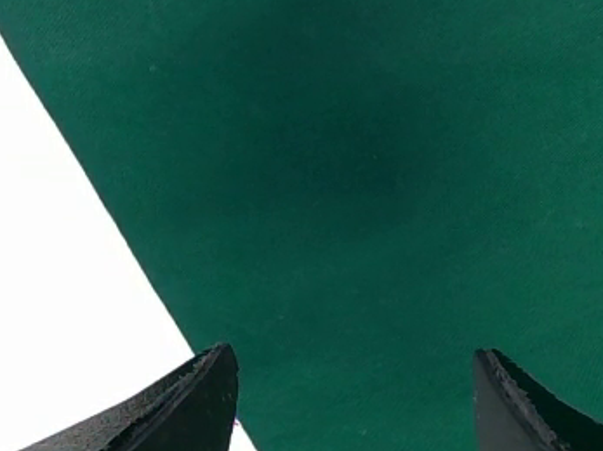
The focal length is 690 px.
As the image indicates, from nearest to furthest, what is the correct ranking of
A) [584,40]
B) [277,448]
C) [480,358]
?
[480,358] < [584,40] < [277,448]

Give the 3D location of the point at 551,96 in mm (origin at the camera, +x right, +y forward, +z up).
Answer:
(66, 177, 34)

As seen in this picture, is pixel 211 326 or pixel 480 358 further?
pixel 211 326

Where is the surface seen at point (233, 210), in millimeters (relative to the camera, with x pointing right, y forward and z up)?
(-18, 190, 4)

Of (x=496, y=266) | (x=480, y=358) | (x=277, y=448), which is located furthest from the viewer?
(x=277, y=448)

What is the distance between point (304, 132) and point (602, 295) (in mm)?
102

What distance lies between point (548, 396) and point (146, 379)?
13.8cm

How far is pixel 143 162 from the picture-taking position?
7.29 inches

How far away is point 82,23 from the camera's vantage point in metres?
0.172

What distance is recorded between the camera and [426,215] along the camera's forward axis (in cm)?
19.0

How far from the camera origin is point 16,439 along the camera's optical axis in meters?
0.220

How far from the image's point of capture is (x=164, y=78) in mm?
177

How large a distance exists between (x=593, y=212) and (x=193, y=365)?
123mm

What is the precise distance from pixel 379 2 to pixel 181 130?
59 mm

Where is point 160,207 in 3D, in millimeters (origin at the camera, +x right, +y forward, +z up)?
(-37, 190, 5)

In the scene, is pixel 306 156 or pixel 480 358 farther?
pixel 306 156

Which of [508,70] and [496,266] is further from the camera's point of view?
[496,266]

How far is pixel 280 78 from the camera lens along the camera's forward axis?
0.176 metres

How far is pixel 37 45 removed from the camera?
0.573 feet

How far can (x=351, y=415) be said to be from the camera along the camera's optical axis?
216 millimetres

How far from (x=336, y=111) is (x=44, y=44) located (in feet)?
0.235

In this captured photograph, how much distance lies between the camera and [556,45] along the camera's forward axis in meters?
0.172

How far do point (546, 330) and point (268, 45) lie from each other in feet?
0.384
